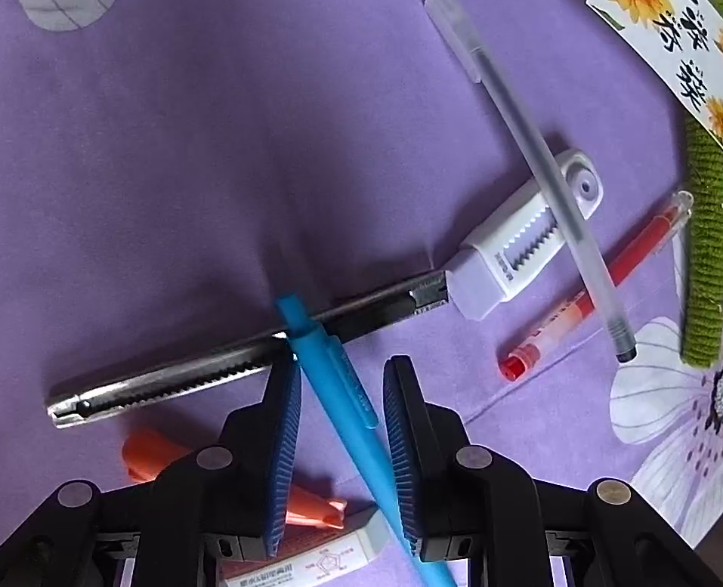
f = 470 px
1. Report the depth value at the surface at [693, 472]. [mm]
It's roughly 214 millimeters from the lens.
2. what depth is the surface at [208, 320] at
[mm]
The surface at [208, 320] sits about 125 millimeters away.
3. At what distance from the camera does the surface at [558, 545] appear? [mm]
67 millimeters.
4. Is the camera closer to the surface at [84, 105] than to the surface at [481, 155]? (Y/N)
Y
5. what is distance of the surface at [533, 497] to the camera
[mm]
I'd say 70 millimeters.
